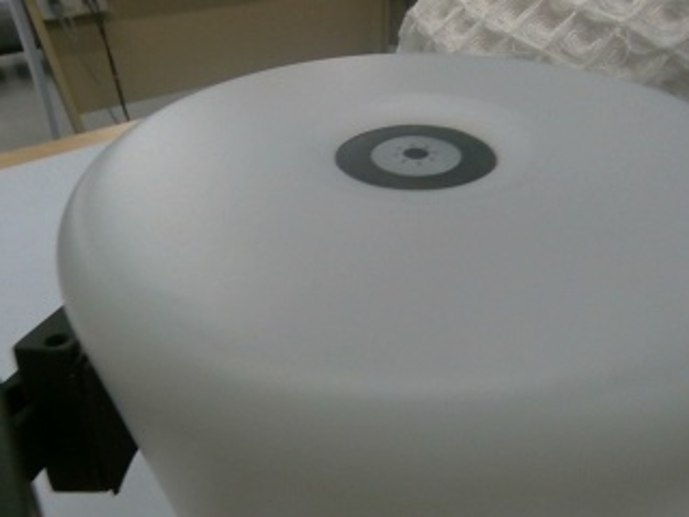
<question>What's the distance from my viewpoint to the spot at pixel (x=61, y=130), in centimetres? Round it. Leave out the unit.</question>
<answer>144</answer>
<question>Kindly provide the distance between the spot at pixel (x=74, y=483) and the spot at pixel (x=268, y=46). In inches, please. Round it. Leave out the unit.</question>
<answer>67</answer>
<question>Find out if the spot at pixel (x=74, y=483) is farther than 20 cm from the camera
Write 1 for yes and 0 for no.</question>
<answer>0</answer>
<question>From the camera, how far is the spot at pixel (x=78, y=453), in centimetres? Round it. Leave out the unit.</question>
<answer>8</answer>
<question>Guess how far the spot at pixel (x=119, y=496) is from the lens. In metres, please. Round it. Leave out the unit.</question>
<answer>0.15</answer>
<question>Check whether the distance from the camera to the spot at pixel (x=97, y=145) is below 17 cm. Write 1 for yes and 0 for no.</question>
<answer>0</answer>
